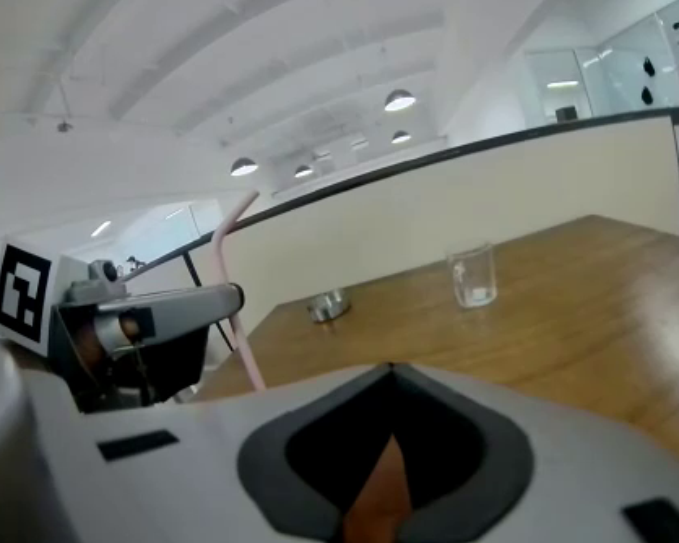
Q1. Can you tell how far pixel (345,158) is from the camera? In centimeters, please. Tell me briefly.
A1. The distance between the lens and pixel (345,158) is 539.7 cm.

Q2. I'd like the distance from the camera to pixel (593,381). In centimeters, please. Tell me briefly.
A2. The range from the camera to pixel (593,381) is 15.2 cm.

Q3. What's the distance to pixel (574,93) from the camera position? In centimeters, please. Tell me briefly.
A3. The photo places pixel (574,93) at a depth of 192.1 cm.

Q4. How far into the scene is pixel (195,249), counting from the camera? In centimeters, please. Use a full sentence.
A4. The distance from the camera to pixel (195,249) comes out to 81.8 cm.

Q5. For the log: distance between pixel (593,381) and pixel (345,158)? In centimeters, please. Tell me briefly.
A5. Pixel (593,381) and pixel (345,158) sit about 592.2 cm from each other.

